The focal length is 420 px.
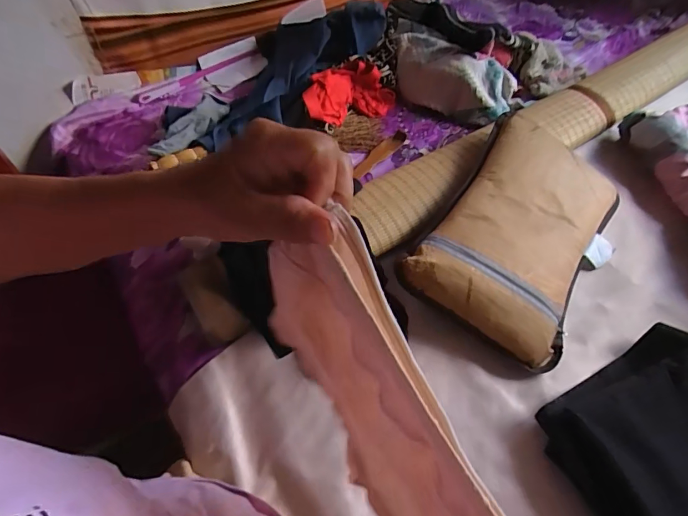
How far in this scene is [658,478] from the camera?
46.8 cm

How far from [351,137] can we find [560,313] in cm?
52.8

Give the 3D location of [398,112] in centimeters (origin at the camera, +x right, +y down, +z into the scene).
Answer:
(12.3, -33.1, 96.0)

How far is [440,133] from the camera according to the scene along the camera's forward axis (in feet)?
2.998

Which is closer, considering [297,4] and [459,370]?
[459,370]

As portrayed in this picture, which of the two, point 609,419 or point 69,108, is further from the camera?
point 69,108

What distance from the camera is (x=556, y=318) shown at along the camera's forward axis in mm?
596

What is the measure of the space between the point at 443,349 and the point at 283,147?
448 millimetres

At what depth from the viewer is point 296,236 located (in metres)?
0.213

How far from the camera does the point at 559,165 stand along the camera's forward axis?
729 mm

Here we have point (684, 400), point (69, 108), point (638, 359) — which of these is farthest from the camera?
point (69, 108)

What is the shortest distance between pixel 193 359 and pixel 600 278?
649 millimetres

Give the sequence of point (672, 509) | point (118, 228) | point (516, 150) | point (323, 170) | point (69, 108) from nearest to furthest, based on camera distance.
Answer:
point (323, 170) → point (118, 228) → point (672, 509) → point (516, 150) → point (69, 108)

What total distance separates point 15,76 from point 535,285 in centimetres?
101.6

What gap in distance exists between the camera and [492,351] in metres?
0.582

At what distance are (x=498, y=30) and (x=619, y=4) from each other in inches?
28.77

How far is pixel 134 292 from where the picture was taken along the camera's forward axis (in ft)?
2.260

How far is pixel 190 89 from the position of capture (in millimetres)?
973

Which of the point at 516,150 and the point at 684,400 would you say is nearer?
the point at 684,400

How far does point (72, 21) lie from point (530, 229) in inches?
36.49

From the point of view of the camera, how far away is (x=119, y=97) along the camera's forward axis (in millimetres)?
929

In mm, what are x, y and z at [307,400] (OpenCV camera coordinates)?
(-47, 185, 548)

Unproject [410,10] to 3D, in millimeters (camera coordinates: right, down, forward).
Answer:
(165, -616, 1046)
